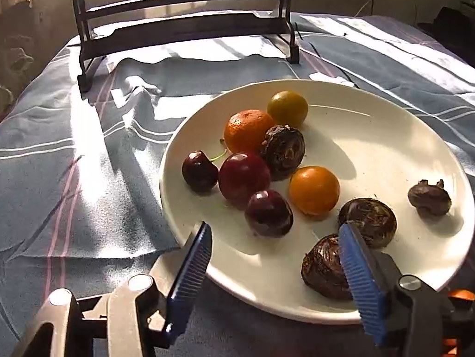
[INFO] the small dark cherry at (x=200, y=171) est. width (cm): 3.1
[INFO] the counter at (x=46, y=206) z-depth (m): 0.192
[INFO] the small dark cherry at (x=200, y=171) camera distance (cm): 20.5
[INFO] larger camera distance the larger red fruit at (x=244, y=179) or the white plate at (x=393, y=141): white plate
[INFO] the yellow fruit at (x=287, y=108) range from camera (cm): 26.9
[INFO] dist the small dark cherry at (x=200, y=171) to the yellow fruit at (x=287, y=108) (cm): 10.9
